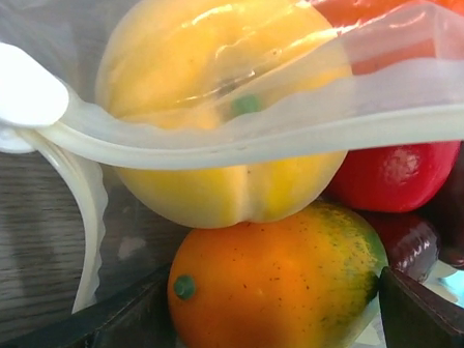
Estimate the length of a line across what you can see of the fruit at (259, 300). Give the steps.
Physical span ≈ 6.9 cm
Edges: (172, 321), (379, 273)
Span in the image = √((379 - 172)² + (321 - 273)²) = 212 px
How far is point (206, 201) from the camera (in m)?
0.10
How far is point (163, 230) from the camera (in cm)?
15.1
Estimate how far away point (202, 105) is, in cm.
8.7
